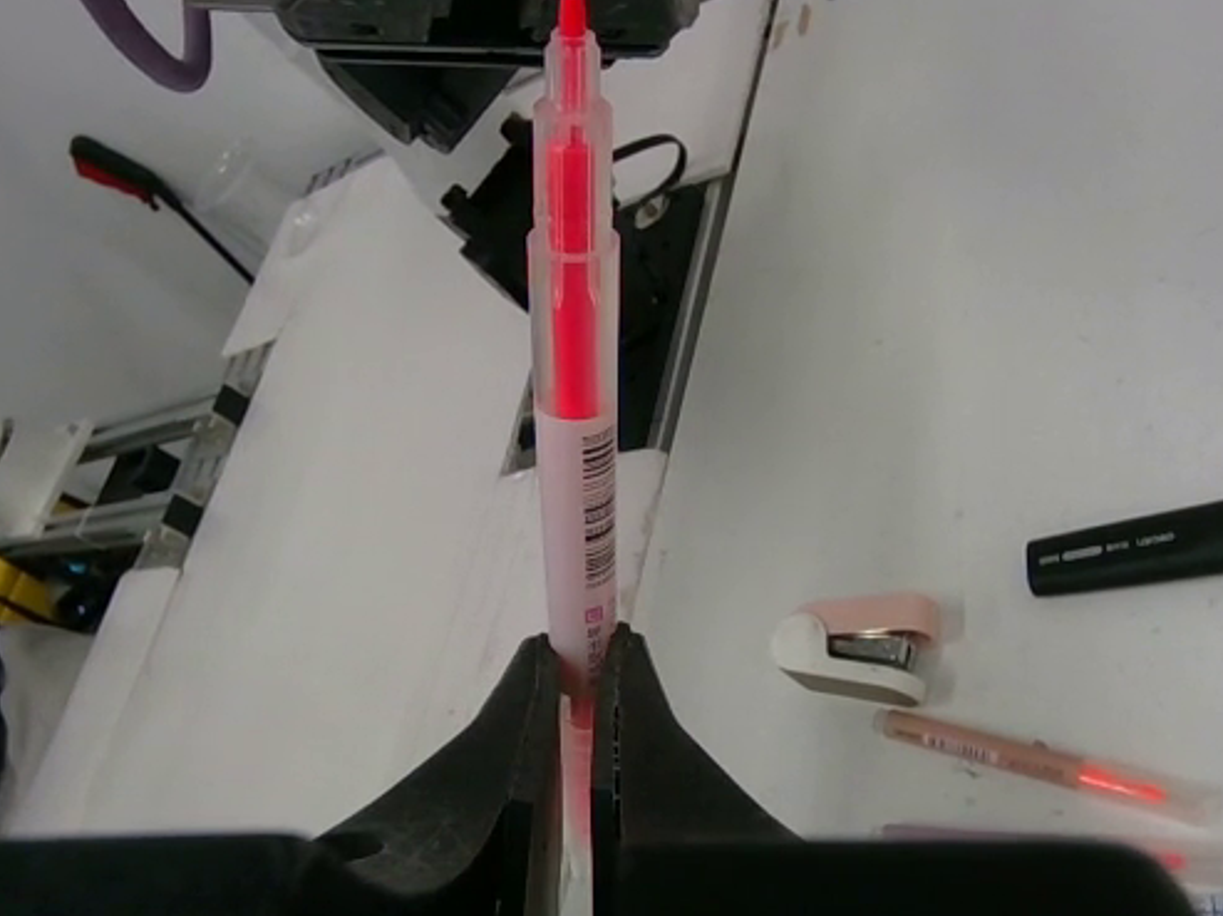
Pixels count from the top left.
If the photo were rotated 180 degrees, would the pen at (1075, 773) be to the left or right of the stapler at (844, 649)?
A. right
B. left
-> B. left
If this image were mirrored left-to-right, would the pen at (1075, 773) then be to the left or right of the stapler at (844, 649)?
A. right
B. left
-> B. left
